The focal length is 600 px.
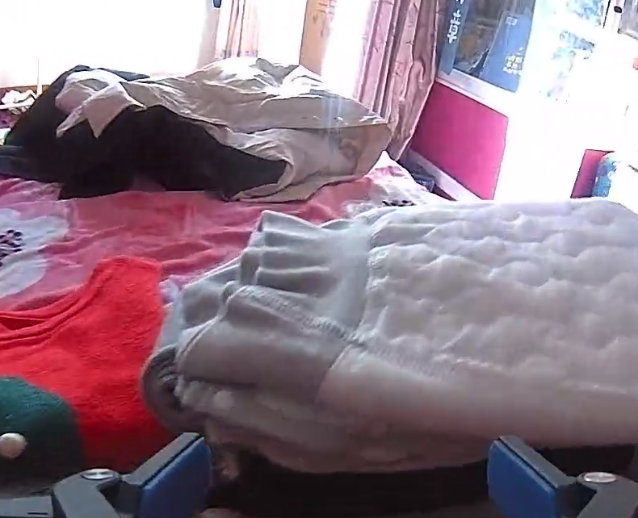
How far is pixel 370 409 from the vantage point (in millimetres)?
232

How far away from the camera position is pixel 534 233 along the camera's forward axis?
30.1 centimetres

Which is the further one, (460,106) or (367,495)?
(460,106)

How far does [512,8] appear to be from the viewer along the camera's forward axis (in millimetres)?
1701

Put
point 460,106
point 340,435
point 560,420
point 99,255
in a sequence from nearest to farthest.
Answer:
point 560,420 → point 340,435 → point 99,255 → point 460,106

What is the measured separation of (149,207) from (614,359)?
2.060 feet

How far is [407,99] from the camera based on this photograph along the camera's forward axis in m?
2.075

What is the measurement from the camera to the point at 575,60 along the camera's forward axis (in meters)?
1.497

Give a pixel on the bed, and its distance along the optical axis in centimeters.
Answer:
(39, 239), 65.0 centimeters

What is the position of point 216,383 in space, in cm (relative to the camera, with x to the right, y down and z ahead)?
(-4.4, 5.3, 25.3)

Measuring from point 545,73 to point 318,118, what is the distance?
101.2cm

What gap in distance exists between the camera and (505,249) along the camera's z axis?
285mm

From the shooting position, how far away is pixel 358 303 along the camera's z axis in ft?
0.855

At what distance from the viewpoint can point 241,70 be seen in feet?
3.148

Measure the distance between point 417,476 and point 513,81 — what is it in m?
1.687

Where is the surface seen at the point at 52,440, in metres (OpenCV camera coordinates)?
(-0.129, 0.084, 0.259)

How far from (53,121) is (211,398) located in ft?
2.487

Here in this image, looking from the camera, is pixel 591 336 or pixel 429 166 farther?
pixel 429 166
